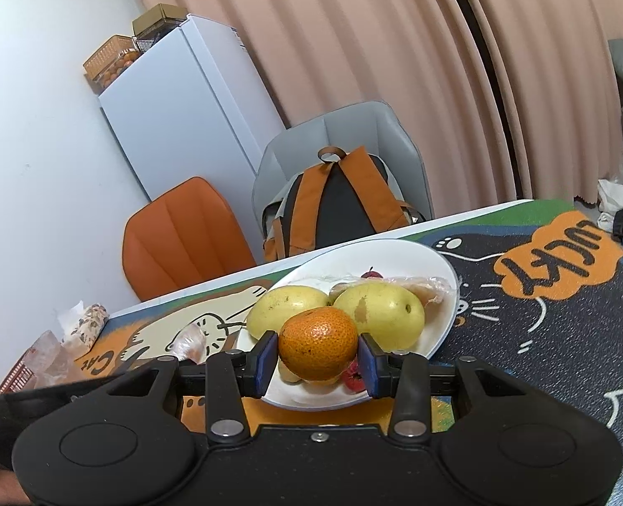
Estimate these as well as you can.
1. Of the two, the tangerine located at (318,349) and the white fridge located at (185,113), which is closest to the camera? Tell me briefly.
The tangerine is closest.
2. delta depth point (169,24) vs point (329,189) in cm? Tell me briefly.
My estimate is 15.5 cm.
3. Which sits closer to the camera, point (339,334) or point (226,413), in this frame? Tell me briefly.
I'd say point (226,413).
